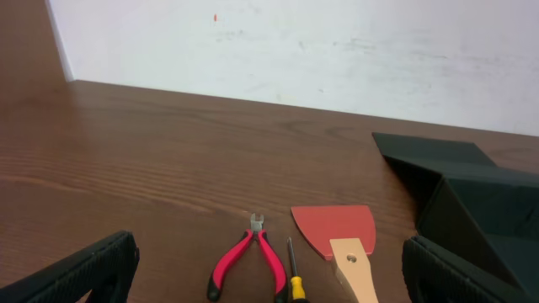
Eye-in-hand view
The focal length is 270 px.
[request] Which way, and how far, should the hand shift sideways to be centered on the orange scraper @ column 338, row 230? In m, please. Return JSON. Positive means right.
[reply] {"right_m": 0.074}
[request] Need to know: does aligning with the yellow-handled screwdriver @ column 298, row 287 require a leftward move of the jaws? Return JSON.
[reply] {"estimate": false}
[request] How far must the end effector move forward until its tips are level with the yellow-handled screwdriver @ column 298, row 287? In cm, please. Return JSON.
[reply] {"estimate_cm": 9.6}
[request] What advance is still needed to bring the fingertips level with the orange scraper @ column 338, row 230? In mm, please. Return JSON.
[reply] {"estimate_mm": 165}
